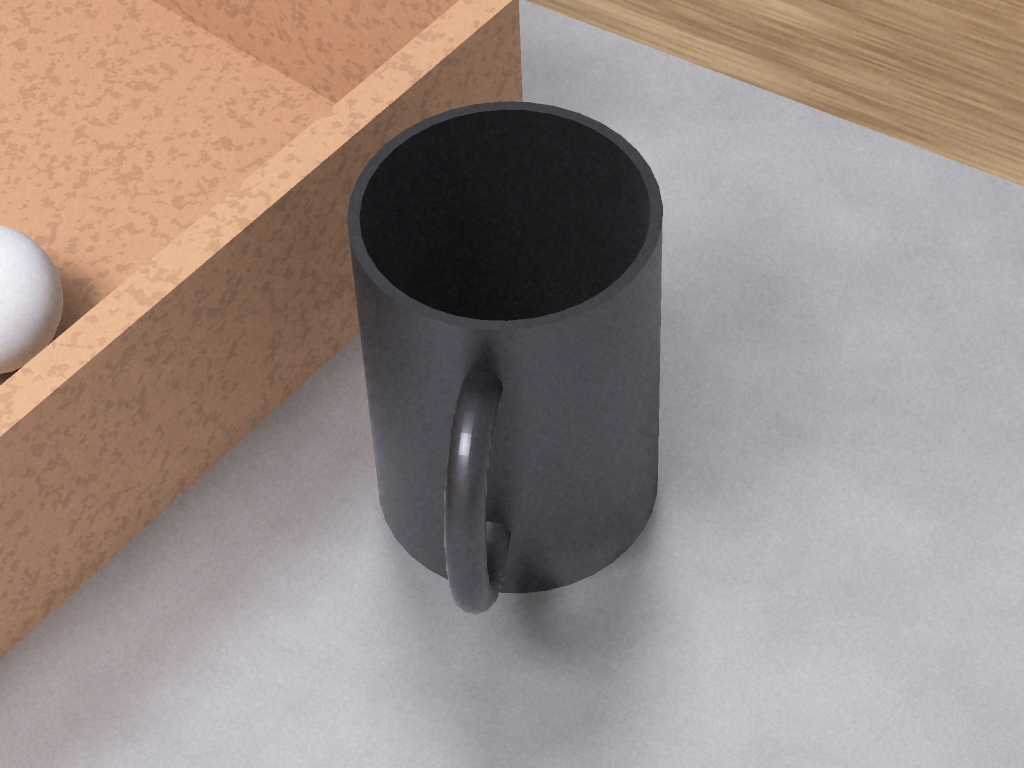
Please check if the mug located at (512, 386)'s width goes beyond 10cm. Return a boolean.
Answer:
False
Length of the mug located at (512, 386)?
Answer:
13.0cm
camera to the mug located at (512, 386) distance pls
Answer:
63.0cm
